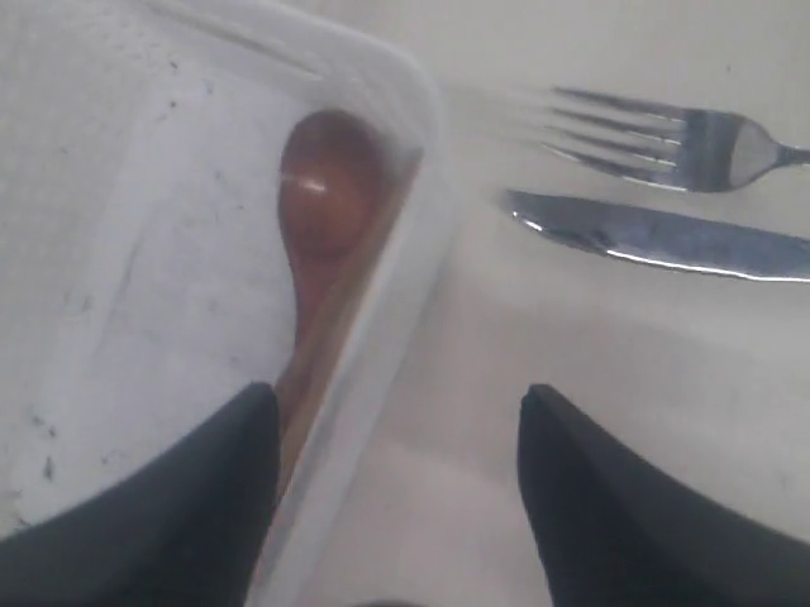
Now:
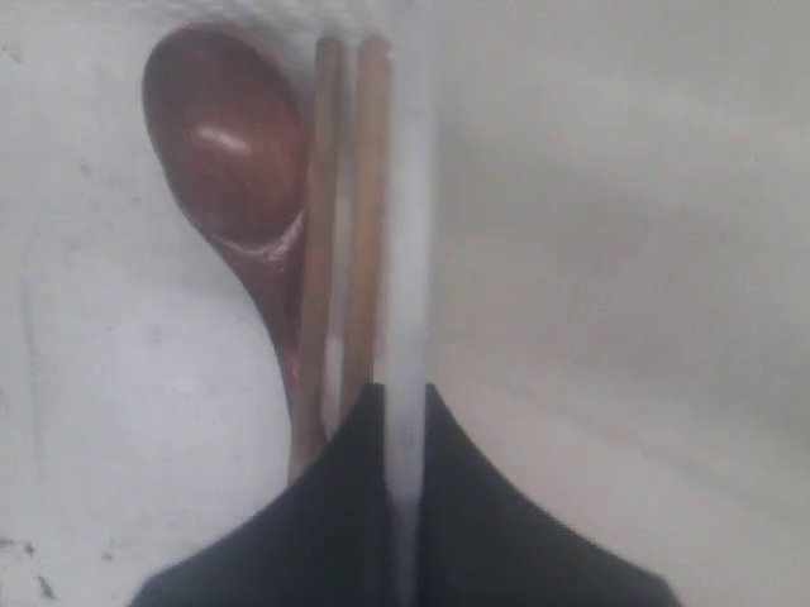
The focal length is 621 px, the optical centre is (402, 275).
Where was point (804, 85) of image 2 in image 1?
[586, 382]
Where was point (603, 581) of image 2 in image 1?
on the gripper
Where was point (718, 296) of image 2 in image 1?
hidden
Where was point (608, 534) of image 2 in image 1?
out of view
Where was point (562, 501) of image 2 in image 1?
out of view
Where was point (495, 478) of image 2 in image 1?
on the gripper
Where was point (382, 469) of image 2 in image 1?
on the gripper
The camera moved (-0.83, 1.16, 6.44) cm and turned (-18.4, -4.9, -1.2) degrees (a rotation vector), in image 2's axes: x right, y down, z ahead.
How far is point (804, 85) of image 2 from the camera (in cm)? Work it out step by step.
Same point in image 1: (586, 382)
Lens distortion: small
Corrected for the turn = (586, 382) rotated by (18.4, 4.9, 1.2) degrees = (645, 185)
Parallax in x = 645 - 804 = -159 px
Pixels from centre = 645 - 402 = 243 px
Depth = (focal length * move right - pixels from centre * move ahead) / parallax = (621 * (-0.83) - 243 * 6.44) / (-159) = (-515.43 - 1564.92) / (-159) = -2080.35 / (-159) = 13.1 cm
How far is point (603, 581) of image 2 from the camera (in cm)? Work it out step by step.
Same point in image 1: it moves with the camera, so can't triangulate
Estimated depth ~ 5.6 cm
